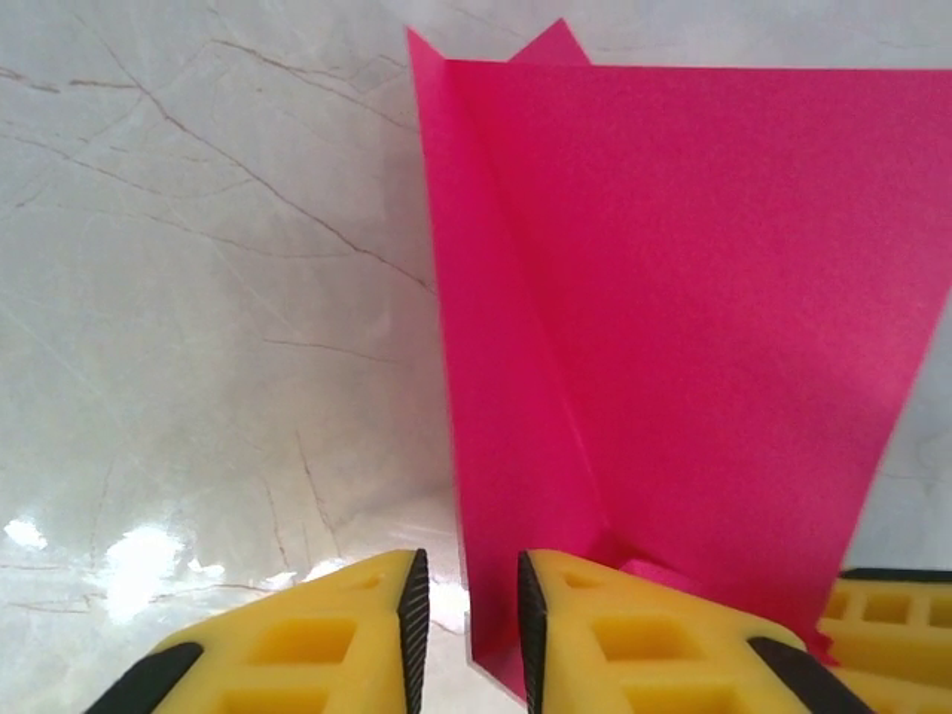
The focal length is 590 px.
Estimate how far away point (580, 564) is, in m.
0.083
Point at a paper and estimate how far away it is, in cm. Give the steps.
Location: (695, 261)
Edge pixels: (447, 364), (937, 314)
Apparent size = √((937 − 447)² + (364 − 314)²) = 493 px
Physical size ≈ 8.4 cm
Depth = focal length × physical size / apparent size = 590 × 8.4 / 493 = 10.1 cm
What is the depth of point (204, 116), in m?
0.100
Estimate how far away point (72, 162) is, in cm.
9.6
